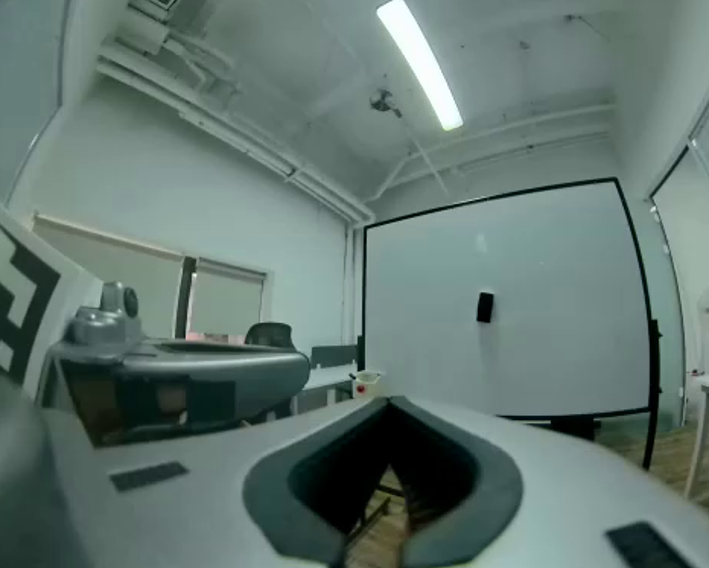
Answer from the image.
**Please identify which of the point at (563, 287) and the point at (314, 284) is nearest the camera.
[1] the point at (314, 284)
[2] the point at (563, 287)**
[2]

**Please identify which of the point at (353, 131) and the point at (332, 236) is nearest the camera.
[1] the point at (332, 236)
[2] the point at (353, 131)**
[2]

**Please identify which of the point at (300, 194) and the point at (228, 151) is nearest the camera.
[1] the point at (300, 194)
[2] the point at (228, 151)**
[2]

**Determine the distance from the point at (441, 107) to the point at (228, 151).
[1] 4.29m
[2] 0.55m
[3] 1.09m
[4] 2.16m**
[4]

